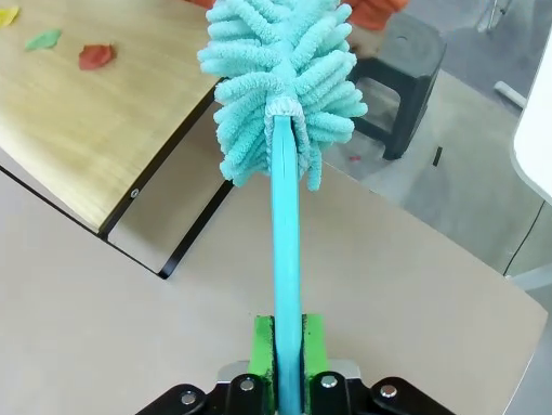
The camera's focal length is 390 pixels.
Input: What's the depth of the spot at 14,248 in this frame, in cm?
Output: 40.4 cm
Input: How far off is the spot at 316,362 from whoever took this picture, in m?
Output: 0.115 m
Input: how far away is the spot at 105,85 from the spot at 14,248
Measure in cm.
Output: 26.7 cm
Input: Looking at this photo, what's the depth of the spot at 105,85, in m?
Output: 0.281 m
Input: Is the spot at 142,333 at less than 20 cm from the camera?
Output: no
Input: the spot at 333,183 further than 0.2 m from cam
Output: yes
